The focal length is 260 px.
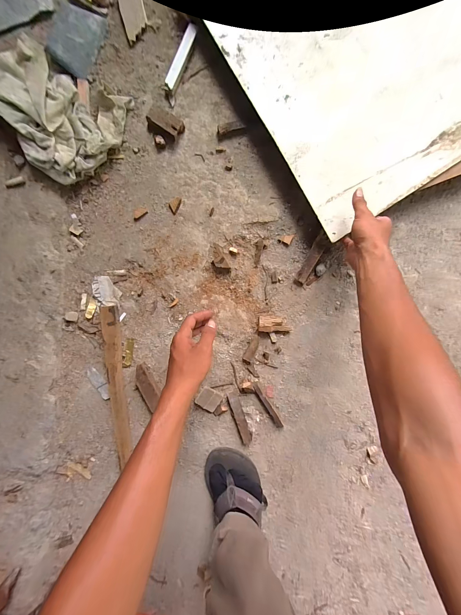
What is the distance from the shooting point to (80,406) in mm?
553

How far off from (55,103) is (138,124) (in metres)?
0.130

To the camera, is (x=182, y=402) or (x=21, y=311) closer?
(x=182, y=402)

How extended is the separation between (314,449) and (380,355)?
406mm

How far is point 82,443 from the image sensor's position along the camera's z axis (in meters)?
0.562

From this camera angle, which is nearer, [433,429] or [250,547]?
[433,429]

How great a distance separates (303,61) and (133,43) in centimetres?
30.5

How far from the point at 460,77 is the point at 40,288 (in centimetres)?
85.1

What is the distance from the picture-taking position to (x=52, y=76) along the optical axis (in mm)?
446

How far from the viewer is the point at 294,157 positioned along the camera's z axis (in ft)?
1.540

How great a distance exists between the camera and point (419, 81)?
0.463 meters

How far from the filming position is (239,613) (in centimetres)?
31.6

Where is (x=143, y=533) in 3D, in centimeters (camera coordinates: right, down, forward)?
(-8.7, 22.5, 26.2)

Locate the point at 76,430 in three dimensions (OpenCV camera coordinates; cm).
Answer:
(-32.7, 26.2, 56.1)

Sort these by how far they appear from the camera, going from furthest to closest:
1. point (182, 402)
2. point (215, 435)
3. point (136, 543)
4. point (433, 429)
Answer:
point (215, 435), point (182, 402), point (136, 543), point (433, 429)

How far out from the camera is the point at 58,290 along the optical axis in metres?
0.508

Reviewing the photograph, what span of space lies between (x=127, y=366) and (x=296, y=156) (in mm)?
520

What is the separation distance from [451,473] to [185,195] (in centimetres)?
52.6

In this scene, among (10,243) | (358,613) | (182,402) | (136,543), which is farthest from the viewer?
(358,613)

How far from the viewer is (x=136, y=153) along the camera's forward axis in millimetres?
496

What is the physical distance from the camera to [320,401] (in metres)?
0.573

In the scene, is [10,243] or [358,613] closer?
[10,243]

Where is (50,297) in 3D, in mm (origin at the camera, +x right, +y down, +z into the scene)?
(-343, -20, 503)
